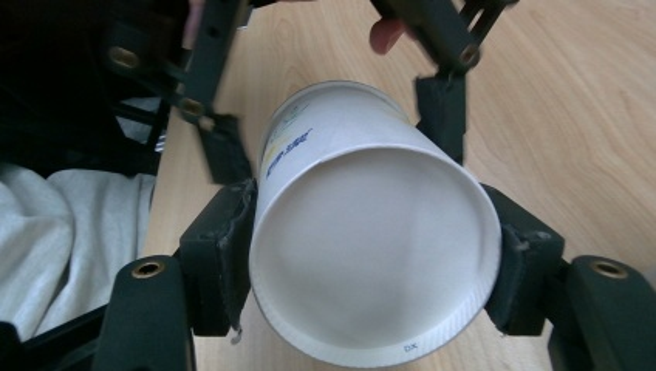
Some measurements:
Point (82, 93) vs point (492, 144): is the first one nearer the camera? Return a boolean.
false
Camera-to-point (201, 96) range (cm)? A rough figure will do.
10
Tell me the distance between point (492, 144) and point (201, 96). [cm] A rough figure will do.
19
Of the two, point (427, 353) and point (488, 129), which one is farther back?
point (488, 129)
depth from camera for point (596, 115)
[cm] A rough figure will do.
22
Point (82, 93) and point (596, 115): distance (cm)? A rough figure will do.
47
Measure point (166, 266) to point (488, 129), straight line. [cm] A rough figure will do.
23
